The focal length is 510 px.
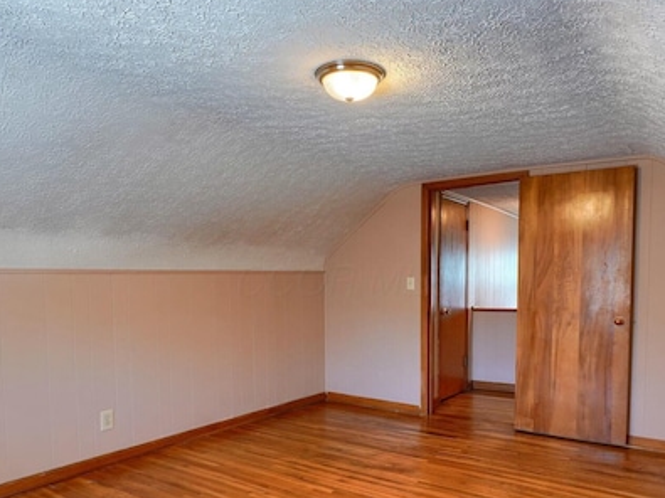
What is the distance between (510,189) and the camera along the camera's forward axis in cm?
503

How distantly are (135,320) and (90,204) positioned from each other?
0.96m

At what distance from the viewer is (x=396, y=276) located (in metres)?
4.56

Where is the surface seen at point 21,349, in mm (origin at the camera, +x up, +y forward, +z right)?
(-570, 2917, -1756)

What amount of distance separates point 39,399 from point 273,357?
191 centimetres

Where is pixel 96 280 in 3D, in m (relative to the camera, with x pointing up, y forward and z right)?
(-0.20, 3.31, -1.50)

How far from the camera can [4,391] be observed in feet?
9.31

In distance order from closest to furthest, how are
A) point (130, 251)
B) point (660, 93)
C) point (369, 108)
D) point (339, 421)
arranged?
point (660, 93), point (369, 108), point (130, 251), point (339, 421)

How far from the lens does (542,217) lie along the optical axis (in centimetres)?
375

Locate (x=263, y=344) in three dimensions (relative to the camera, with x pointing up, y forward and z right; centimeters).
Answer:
(-82, 440, -59)

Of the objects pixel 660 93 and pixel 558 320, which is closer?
pixel 660 93

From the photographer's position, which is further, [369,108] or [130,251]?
[130,251]

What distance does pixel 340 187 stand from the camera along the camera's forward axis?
13.1 ft

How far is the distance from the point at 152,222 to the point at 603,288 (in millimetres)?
3056

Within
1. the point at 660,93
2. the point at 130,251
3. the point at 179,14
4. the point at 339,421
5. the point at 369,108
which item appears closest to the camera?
the point at 179,14

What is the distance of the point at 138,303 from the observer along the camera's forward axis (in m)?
3.53

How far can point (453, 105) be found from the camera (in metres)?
2.53

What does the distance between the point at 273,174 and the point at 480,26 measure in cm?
190

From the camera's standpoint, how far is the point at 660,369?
132 inches

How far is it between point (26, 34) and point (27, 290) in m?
1.73

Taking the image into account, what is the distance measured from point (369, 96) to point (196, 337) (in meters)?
2.36

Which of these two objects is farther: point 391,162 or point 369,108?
point 391,162

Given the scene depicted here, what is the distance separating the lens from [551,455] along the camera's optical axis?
3.30 m
